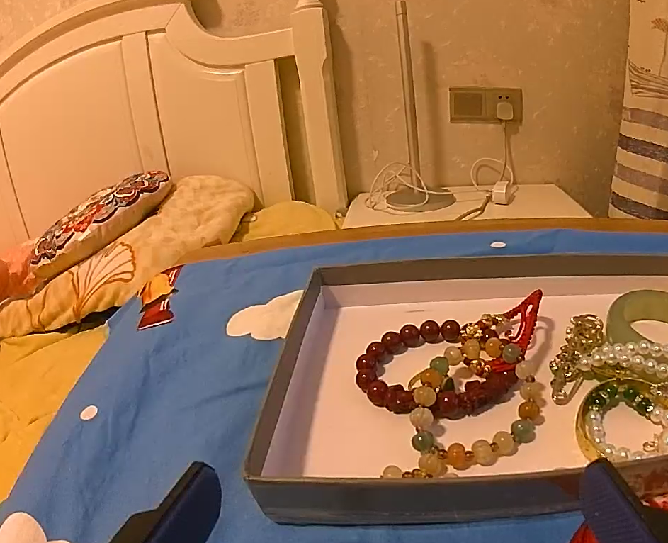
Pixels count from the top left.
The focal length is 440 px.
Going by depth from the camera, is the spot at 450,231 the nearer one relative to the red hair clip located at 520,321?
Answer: No
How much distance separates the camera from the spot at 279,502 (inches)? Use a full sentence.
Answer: The spot at 279,502 appears at a camera distance of 5.8 in.
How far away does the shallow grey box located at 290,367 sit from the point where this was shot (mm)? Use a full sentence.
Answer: Seen from the camera, the shallow grey box located at 290,367 lies at a depth of 215 mm.
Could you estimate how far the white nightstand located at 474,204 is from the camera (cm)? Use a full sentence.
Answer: From the lens, the white nightstand located at 474,204 is about 88.7 cm away.
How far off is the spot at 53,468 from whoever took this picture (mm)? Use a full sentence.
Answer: The distance from the camera to the spot at 53,468 is 192 mm.
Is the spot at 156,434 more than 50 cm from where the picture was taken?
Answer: No
